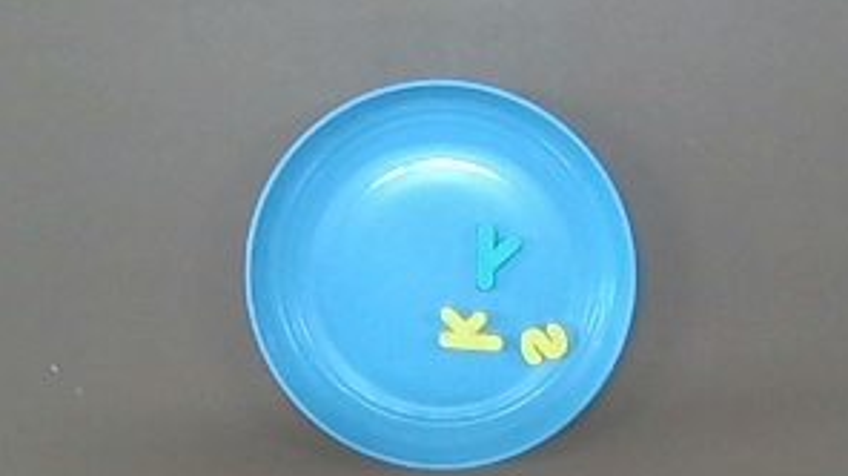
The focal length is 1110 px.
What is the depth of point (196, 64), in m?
0.570
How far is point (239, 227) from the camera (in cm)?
58.3
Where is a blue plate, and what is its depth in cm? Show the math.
Pixel: (442, 259)
Edges: (247, 275), (634, 275)
Apparent size = 634 − 247 = 387 px
Actual size ≈ 19.5 cm
Distance = focal length × actual size ÷ apparent size = 1110 × 19.5 ÷ 387 = 55.9 cm
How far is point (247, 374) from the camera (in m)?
0.595
